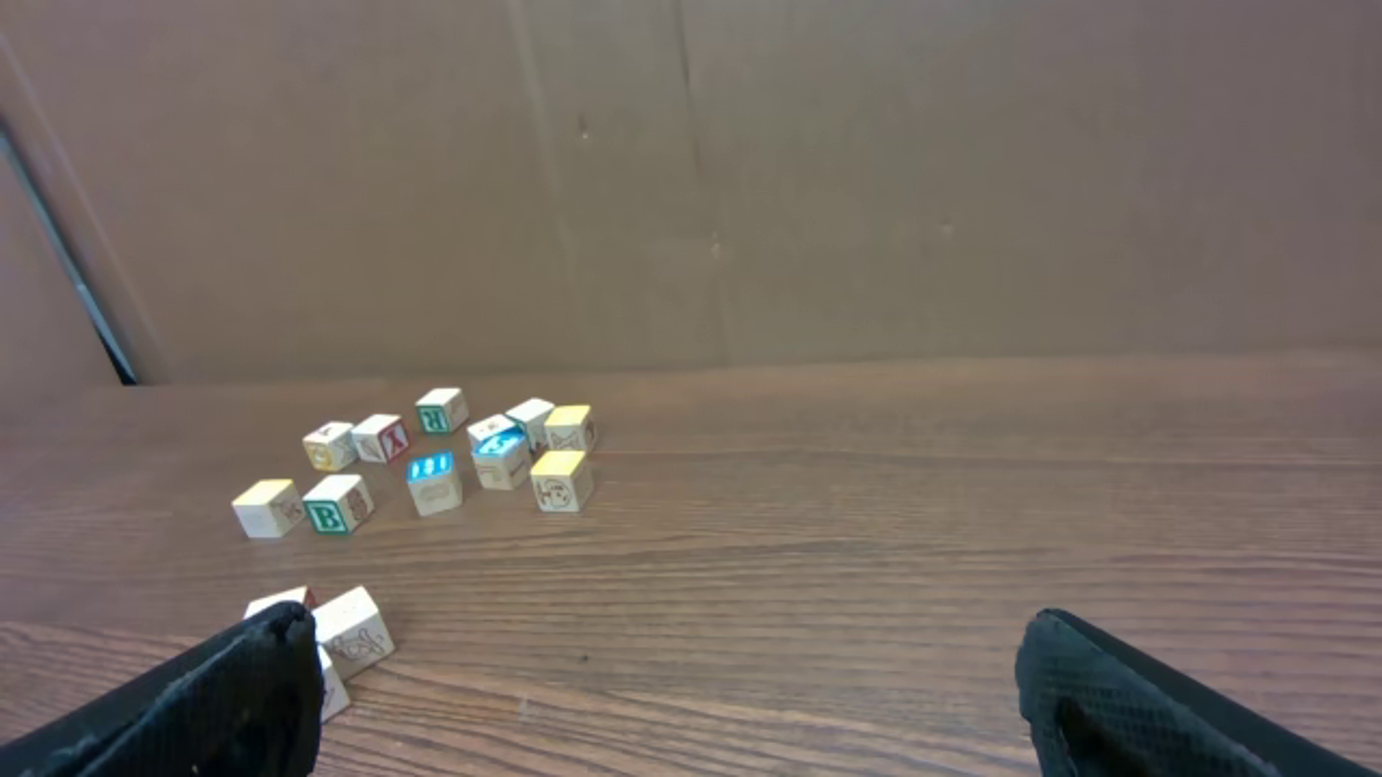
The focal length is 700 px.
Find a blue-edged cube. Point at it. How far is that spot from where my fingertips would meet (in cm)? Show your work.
Where the fingertips would meet: pixel (683, 642), depth ~ 9.5 cm
Blue-edged cube: pixel (435, 475), depth ~ 49.3 cm
Ahead = object depth - fingertip depth = 49.3 - 9.5 = 39.8 cm
Right of the fingertips ~ -17.5 cm
Down from the fingertips ~ 2.9 cm
Distance = sqrt(ahead**2 + right**2 + down**2) = sqrt(39.8**2 + (-17.5)**2 + 2.9**2) = 43.6 cm
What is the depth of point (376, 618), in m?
0.363
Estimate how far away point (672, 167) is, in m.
0.606
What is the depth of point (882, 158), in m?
0.557
